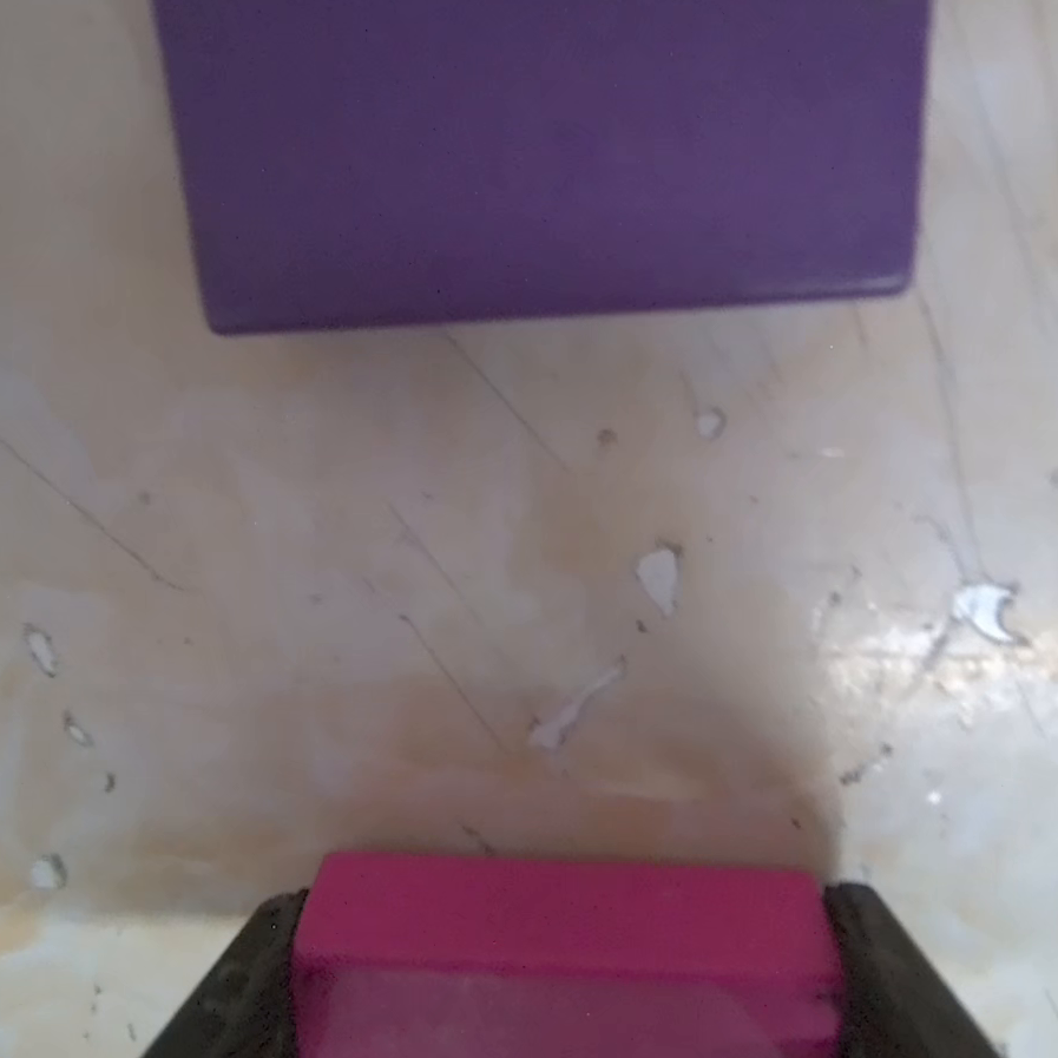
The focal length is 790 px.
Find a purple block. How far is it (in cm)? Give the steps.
Location: (553, 98)
Edges: (176, 130), (924, 71)
Apparent size = √((924 - 176)² + (130 - 71)²) = 750 px
Real size ≈ 5.9 cm
Depth = focal length × real size / apparent size = 790 × 5.9 / 750 = 6.2 cm
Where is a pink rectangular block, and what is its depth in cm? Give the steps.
Location: (530, 1007)
Edges: (293, 996), (839, 1017)
Apparent size = √((839 - 293)² + (1017 - 996)²) = 546 px
Real size ≈ 5.7 cm
Depth = focal length × real size / apparent size = 790 × 5.7 / 546 = 8.2 cm
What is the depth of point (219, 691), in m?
0.096
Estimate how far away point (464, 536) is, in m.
0.088
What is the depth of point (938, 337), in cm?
8.0
